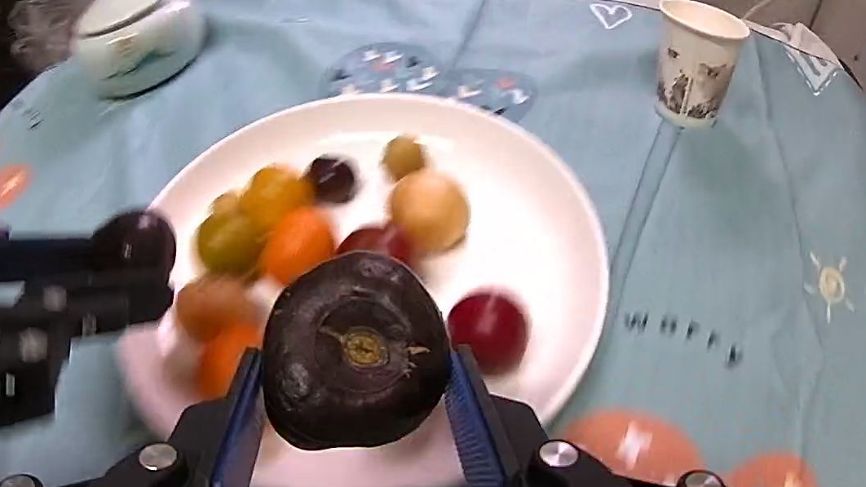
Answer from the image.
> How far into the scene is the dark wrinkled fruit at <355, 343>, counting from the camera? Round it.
0.11 metres
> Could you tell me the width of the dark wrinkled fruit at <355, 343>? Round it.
0.04 metres
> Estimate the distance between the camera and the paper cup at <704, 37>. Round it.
0.25 metres
